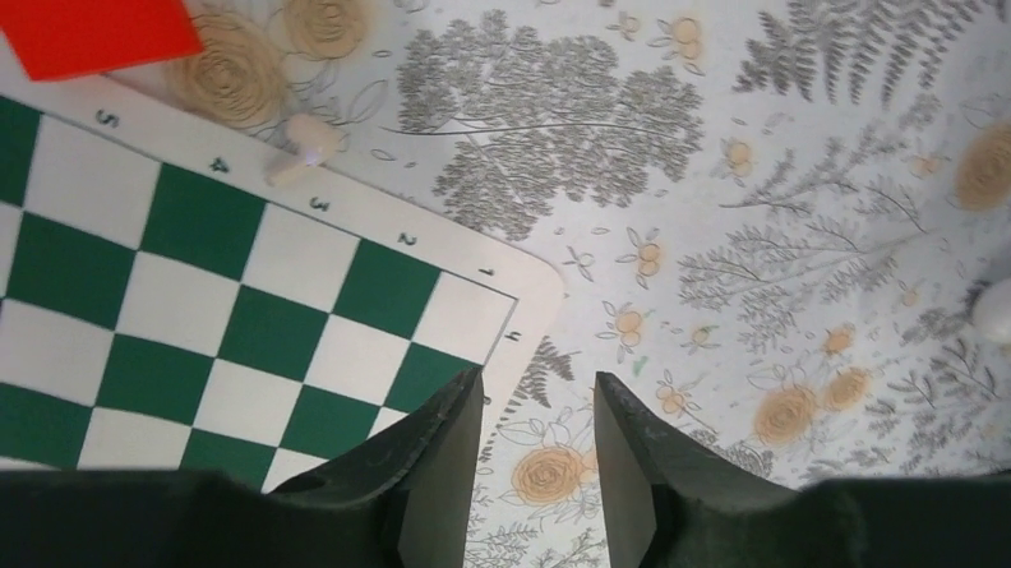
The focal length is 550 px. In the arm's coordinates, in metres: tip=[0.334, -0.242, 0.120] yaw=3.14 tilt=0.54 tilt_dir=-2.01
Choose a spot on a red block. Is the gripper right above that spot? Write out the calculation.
Red block: pixel (73, 37)
Spot straight below the gripper: (479, 264)
Gap right in the image ≈ -0.126 m
Gap up in the image ≈ 0.088 m
Image right, in the arm's axes = (cos(yaw), sin(yaw)) = (cos(3.14), sin(3.14)) = (-1.000, 0.002)
Image up, in the arm's axes = (-sin(yaw), cos(yaw)) = (-0.002, -1.000)
Move = gap right · image right + gap up · image up = -0.126 · (-1.000, 0.002) + 0.088 · (-0.002, -1.000) = (0.126, -0.088) m
New position = tip + move = (0.334, -0.242) + (0.126, -0.088) = (0.460, -0.330) m
Distance to move = √(0.126² + (-0.088)²) = 0.154 m
Lined up (within 0.02 m)? 0.154 ≥ 0.02, so no
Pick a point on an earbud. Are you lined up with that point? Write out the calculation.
Earbud: pixel (309, 133)
Spot straight below the gripper: (479, 264)
Gap right in the image ≈ -0.062 m
Gap up in the image ≈ 0.058 m
Image right, in the arm's axes = (cos(yaw), sin(yaw)) = (cos(3.14), sin(3.14)) = (-1.000, 0.002)
Image up, in the arm's axes = (-sin(yaw), cos(yaw)) = (-0.002, -1.000)
Move = gap right · image right + gap up · image up = -0.062 · (-1.000, 0.002) + 0.058 · (-0.002, -1.000) = (0.062, -0.058) m
New position = tip + move = (0.334, -0.242) + (0.062, -0.058) = (0.396, -0.300) m
Distance to move = √(0.062² + (-0.058)²) = 0.085 m
Lined up (within 0.02 m)? 0.085 ≥ 0.02, so no
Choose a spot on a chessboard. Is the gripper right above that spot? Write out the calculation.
Chessboard: pixel (241, 315)
Spot straight below the gripper: (479, 264)
Gap right in the image ≈ -0.101 m
Gap up in the image ≈ -0.015 m
Image right, in the arm's axes = (cos(yaw), sin(yaw)) = (cos(3.14), sin(3.14)) = (-1.000, 0.002)
Image up, in the arm's axes = (-sin(yaw), cos(yaw)) = (-0.002, -1.000)
Move = gap right · image right + gap up · image up = -0.101 · (-1.000, 0.002) + (-0.015) · (-0.002, -1.000) = (0.101, 0.015) m
New position = tip + move = (0.334, -0.242) + (0.101, 0.015) = (0.435, -0.227) m
Distance to move = √(0.101² + 0.015²) = 0.102 m
Lined up (within 0.02 m)? 0.102 ≥ 0.02, so no
